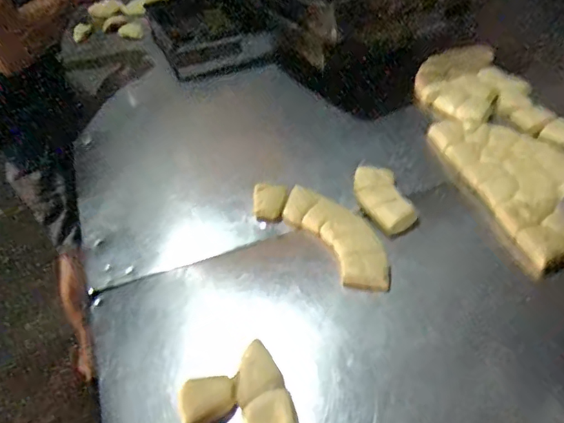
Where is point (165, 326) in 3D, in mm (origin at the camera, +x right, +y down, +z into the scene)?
(-139, 138, 615)

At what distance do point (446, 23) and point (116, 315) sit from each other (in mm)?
797

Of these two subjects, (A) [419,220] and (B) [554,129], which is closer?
(A) [419,220]

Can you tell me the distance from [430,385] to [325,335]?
124 millimetres

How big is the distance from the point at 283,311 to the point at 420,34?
0.631 metres

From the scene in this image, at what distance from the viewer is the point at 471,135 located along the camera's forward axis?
0.832 metres

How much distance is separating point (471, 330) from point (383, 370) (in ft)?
0.371

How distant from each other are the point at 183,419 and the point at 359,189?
40.2 cm

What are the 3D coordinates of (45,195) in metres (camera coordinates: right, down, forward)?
(-0.489, -0.033, 1.061)

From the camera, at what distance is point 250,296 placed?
0.641 m

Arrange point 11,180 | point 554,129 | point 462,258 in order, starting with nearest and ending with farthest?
point 462,258 < point 554,129 < point 11,180

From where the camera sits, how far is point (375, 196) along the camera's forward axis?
747mm

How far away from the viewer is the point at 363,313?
616 mm

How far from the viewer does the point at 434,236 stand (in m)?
0.699

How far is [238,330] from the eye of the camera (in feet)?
1.950

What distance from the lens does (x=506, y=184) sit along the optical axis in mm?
739

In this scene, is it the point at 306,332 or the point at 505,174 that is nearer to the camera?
the point at 306,332

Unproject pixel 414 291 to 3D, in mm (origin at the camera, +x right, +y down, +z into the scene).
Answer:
(162, 99, 631)

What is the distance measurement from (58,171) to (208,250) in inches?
18.74

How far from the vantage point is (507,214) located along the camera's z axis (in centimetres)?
70.1

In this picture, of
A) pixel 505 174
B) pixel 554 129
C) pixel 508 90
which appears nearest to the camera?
pixel 505 174

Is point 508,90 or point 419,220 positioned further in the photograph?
point 508,90

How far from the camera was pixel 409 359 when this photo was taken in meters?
0.566
